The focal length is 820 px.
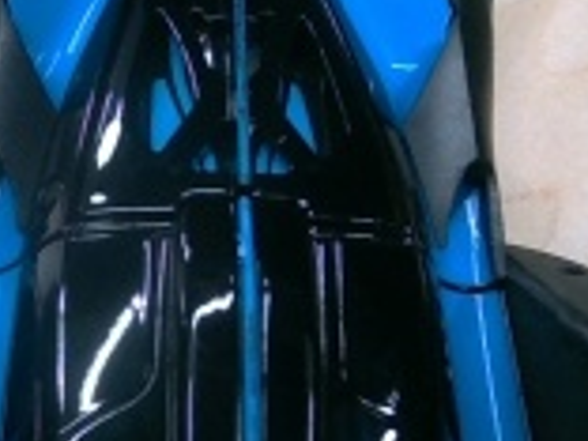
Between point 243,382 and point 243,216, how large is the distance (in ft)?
0.053

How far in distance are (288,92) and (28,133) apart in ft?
0.090

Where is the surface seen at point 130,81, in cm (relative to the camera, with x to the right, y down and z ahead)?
(-1.7, -1.5, 8.4)

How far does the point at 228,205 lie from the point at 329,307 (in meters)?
0.014

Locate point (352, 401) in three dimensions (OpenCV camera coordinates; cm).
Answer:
(0.5, 1.7, 7.9)

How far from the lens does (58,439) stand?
73 millimetres

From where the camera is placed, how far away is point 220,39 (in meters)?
0.087

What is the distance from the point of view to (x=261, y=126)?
3.36 inches

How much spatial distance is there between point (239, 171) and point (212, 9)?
0.019m

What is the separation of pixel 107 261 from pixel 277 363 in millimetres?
19

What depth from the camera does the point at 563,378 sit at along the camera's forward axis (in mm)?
79

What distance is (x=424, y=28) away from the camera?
0.091 m

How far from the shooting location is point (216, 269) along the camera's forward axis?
0.256ft

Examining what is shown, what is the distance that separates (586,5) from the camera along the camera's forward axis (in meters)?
0.145

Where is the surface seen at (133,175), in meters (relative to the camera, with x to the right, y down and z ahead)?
(-0.016, -0.005, 0.082)

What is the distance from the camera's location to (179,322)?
7.7 centimetres

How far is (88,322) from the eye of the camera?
77 millimetres
